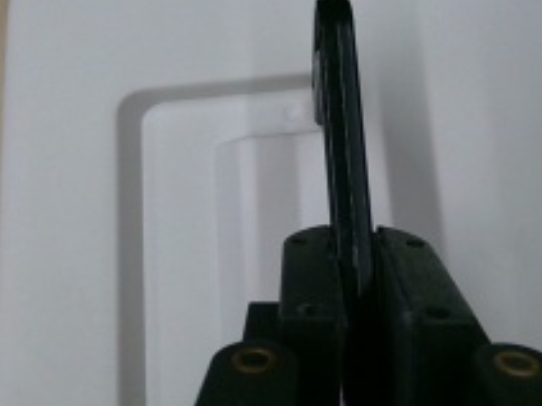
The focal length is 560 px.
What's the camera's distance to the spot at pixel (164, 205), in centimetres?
I'd estimate 14.8 centimetres.
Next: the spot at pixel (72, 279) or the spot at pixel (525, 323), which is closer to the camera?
It's the spot at pixel (525, 323).
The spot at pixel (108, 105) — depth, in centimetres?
That's 15.4 centimetres.
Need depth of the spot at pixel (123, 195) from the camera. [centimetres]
I'd say 14.8 centimetres.
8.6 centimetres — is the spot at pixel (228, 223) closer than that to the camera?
No.
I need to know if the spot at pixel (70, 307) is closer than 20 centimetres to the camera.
Yes.
